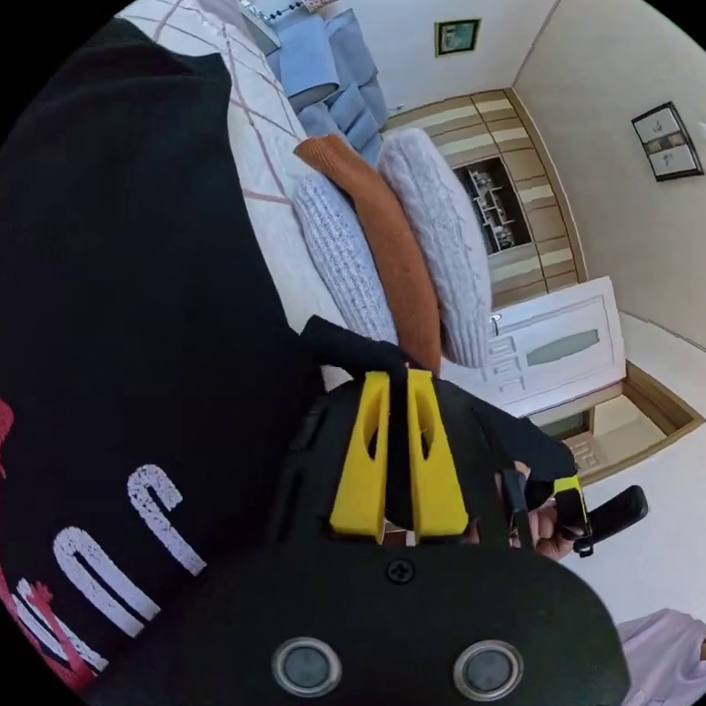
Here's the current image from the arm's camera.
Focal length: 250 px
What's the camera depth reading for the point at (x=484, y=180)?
2.83 meters
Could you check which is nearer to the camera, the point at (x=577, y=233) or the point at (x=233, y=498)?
The point at (x=233, y=498)
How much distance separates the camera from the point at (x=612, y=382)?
1.40 meters
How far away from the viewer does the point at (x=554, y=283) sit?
2.72 meters
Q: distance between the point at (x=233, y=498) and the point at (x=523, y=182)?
4.03 meters
